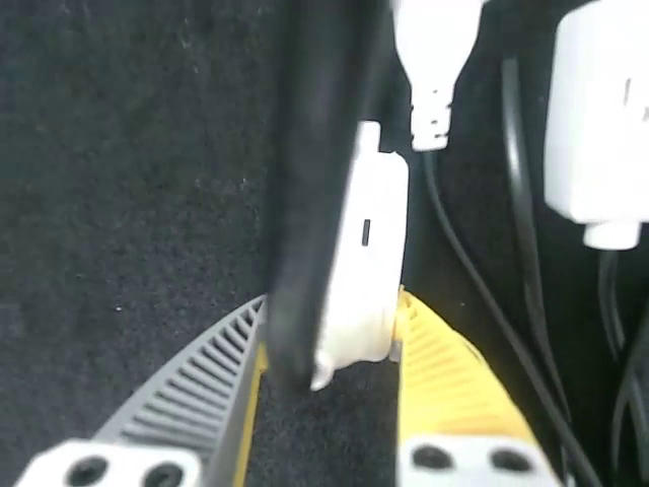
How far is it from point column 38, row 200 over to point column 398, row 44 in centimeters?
10.8

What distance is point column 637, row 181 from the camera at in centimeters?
10.7

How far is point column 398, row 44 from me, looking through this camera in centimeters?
11.6

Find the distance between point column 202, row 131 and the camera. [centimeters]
12.7

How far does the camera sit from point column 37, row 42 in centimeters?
12.5

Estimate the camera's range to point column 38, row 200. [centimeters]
13.2

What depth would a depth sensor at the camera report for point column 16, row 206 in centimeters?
13.2

